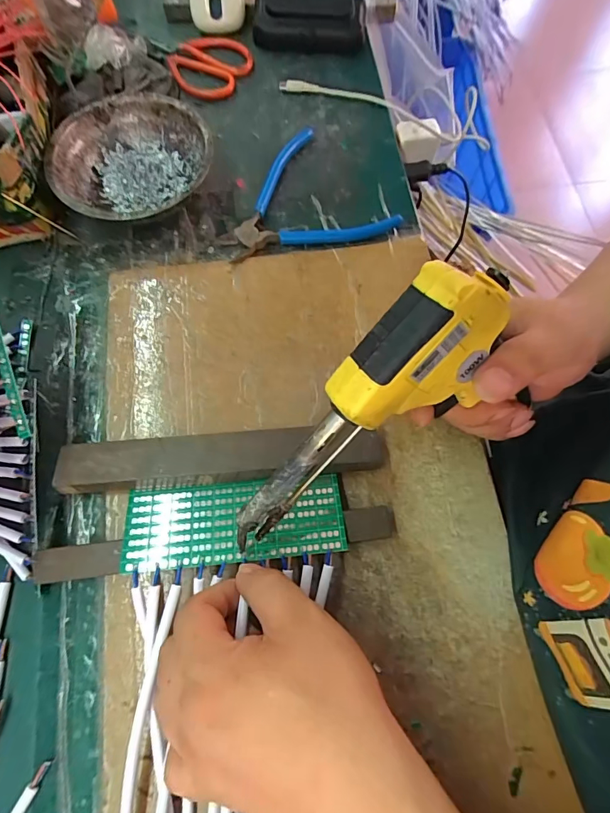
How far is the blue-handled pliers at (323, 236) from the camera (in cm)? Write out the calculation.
Edges: (294, 136), (394, 233)
Real size across the view ≈ 12.1 cm
Apparent size = √((394 − 294)² + (233 − 136)²) = 139 px
Focal length ≈ 430 px
Depth = focal length × real size ÷ apparent size = 430 × 12.1 ÷ 139 = 37.4 cm
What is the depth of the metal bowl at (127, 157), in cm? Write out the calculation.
Edges: (44, 156), (212, 156)
Real size across the view ≈ 13.9 cm
Apparent size = 212 − 44 = 168 px
Depth = focal length × real size ÷ apparent size = 430 × 13.9 ÷ 168 = 35.6 cm
